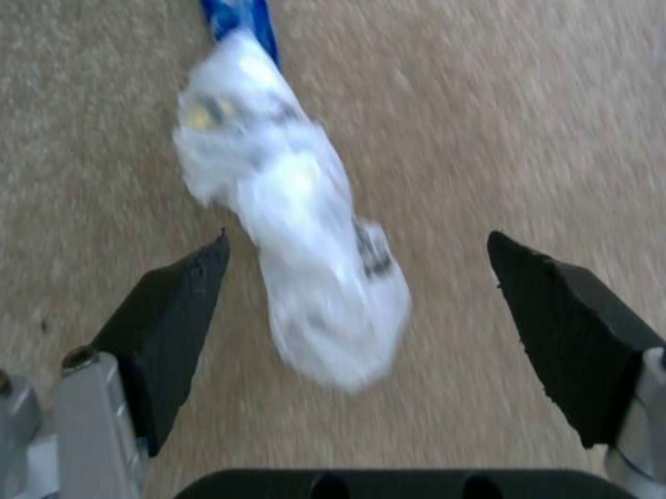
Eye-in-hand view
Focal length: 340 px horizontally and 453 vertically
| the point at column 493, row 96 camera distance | 23.6 cm |
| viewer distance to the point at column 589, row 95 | 24.3 cm |
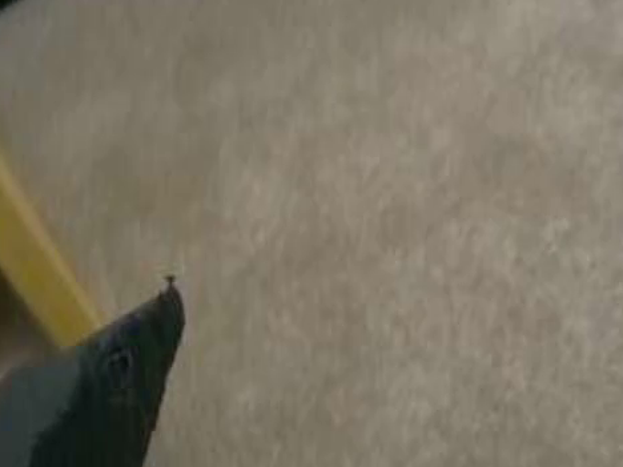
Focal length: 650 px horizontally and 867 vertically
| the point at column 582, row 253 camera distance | 49.8 cm |
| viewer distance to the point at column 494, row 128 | 60.8 cm |
